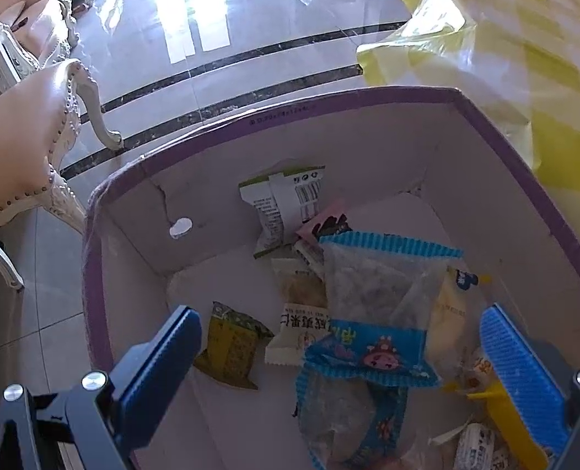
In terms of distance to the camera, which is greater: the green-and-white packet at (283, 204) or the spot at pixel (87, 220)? The green-and-white packet at (283, 204)
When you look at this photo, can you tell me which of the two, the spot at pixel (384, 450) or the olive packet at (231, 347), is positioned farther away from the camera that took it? The olive packet at (231, 347)
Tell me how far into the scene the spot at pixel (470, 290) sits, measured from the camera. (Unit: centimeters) 21.4 centimetres
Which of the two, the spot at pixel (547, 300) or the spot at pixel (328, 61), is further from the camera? The spot at pixel (328, 61)
